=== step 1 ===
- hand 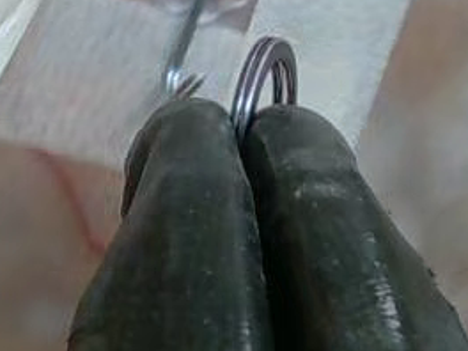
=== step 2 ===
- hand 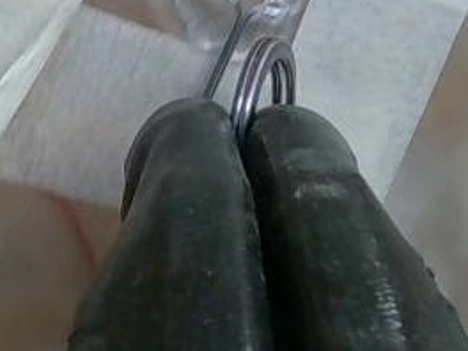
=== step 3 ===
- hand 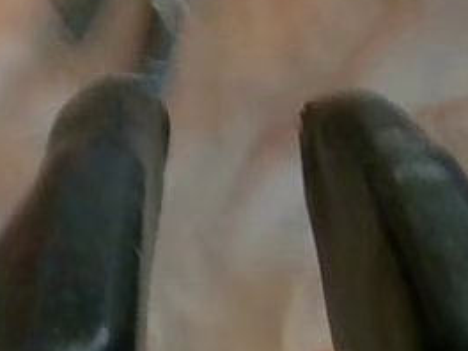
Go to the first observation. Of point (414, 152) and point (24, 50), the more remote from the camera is point (414, 152).
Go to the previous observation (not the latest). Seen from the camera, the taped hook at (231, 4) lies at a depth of 125 mm.
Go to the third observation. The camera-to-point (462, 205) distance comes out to 70 mm.
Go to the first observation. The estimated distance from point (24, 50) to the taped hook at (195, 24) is 34 mm.
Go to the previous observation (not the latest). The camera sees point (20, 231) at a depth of 130 mm.
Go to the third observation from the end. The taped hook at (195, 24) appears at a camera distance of 140 mm.
